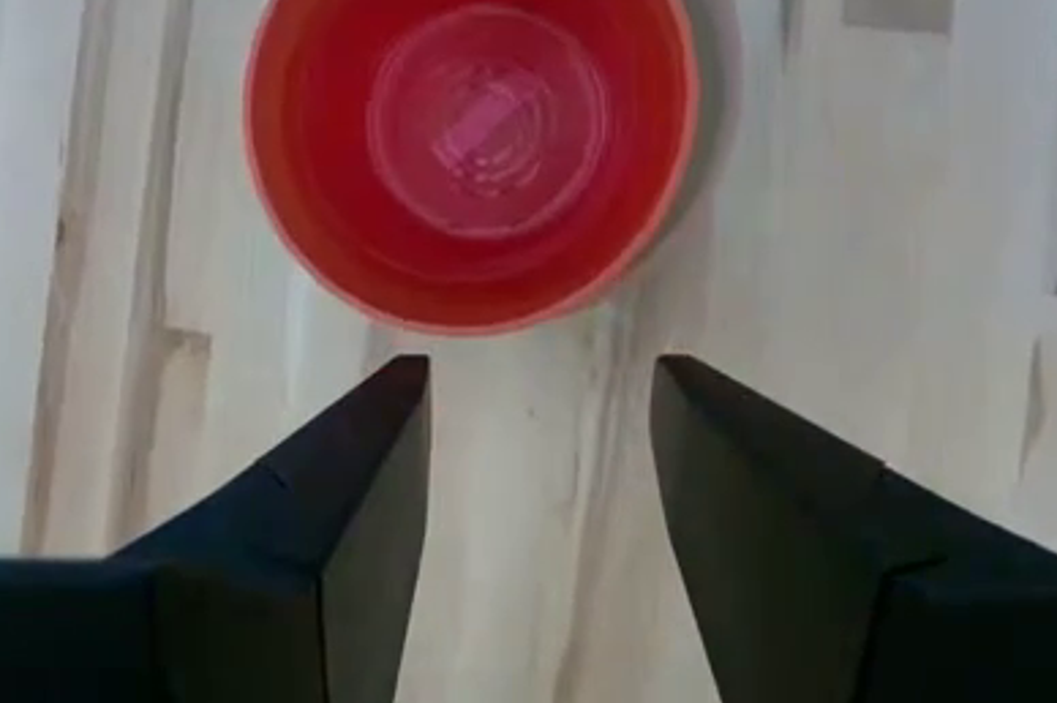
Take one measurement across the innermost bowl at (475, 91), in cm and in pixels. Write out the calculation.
Real size ~ 14.8 cm
Opposite edges: (254, 59), (673, 189)
Size in the image = sqrt((673 - 254)**2 + (189 - 59)**2) = 439 px
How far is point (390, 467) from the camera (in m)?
0.08
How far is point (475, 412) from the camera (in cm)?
39.4
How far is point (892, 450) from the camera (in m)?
0.36
